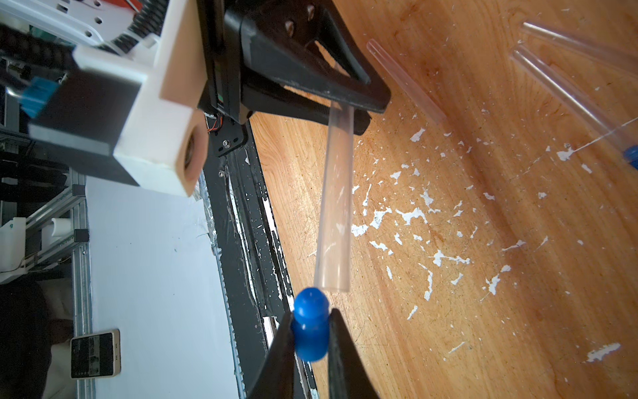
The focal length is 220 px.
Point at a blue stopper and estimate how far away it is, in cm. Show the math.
Pixel: (311, 326)
Endpoints: (292, 325), (329, 324)
Size in pixels = √((329 - 292)² + (325 - 324)²) = 37 px
True size ≈ 1.4 cm
Depth = focal length × true size / size in pixels = 220 × 1.4 / 37 = 8.3 cm
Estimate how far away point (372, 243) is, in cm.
29.1
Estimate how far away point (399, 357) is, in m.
0.264
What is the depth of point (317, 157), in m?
0.335
